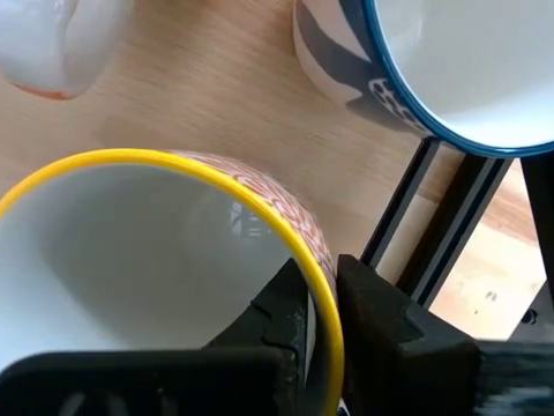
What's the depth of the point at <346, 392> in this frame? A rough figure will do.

4in.

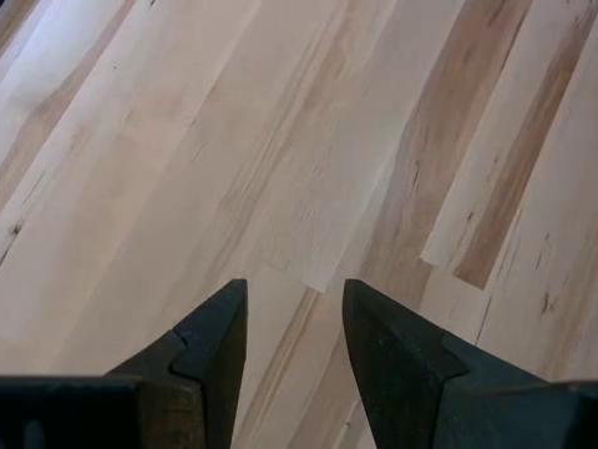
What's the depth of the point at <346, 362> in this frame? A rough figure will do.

10in.

